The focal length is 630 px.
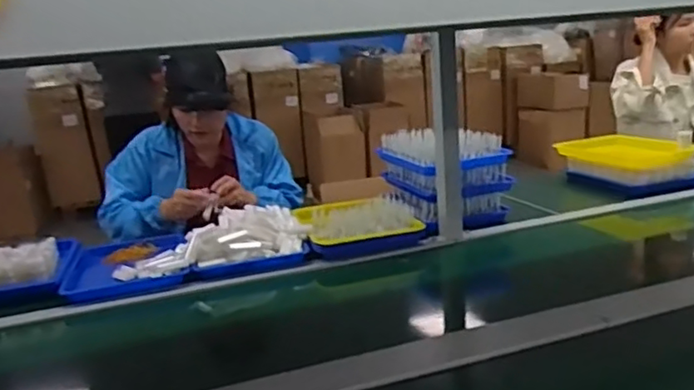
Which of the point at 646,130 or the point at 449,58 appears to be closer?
the point at 449,58

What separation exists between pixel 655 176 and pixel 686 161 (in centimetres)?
14.6

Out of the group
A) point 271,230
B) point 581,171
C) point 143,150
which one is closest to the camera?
point 271,230

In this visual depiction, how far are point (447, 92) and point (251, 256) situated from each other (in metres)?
0.513

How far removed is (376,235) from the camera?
1.315m

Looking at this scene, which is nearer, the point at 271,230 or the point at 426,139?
the point at 271,230

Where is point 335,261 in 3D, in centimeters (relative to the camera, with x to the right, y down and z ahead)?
(-2.3, 14.1, 131.7)

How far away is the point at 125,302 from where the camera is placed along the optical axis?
3.927 feet

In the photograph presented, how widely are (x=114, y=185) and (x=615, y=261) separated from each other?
152.4 centimetres

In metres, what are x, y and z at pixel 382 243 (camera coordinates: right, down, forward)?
(0.075, 0.103, 1.327)

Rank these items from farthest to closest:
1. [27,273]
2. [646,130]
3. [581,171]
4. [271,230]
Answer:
1. [646,130]
2. [581,171]
3. [271,230]
4. [27,273]

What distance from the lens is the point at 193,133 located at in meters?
1.568

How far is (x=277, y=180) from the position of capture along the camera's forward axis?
1719 millimetres

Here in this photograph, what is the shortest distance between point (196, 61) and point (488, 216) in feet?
2.678

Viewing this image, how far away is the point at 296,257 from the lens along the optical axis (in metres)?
1.273

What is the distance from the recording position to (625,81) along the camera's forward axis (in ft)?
6.349

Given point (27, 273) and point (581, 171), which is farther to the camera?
point (581, 171)

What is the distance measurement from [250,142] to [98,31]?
131.3cm

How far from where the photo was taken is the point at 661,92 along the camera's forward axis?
74.27 inches

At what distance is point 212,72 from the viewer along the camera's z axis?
1.582 metres

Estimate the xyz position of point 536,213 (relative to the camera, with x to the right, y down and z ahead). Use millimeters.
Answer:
(444, 44, 1465)

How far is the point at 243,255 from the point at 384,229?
29.7 cm

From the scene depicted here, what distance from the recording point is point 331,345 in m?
1.441
